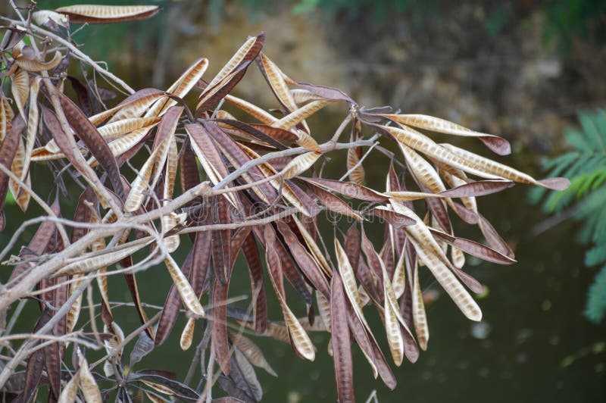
<question>Looking at this photo, what's the depth of the pale tan seed pod at column 183, row 287?
Options: 0.1 m | 0.6 m | 1.3 m | 0.3 m</question>
<answer>1.3 m</answer>
<question>What's the distance from my viewpoint to the spot at column 210, row 125?
Options: 1.9 m | 0.9 m | 1.4 m</question>
<answer>1.4 m</answer>
<question>Estimate the distance between the camera and the spot at column 123, row 210.
Options: 1.3 m | 2.1 m</question>
<answer>1.3 m</answer>
<question>Report the depth value at the spot at column 454, row 155.
Options: 1.4 m | 2.4 m</question>
<answer>1.4 m</answer>
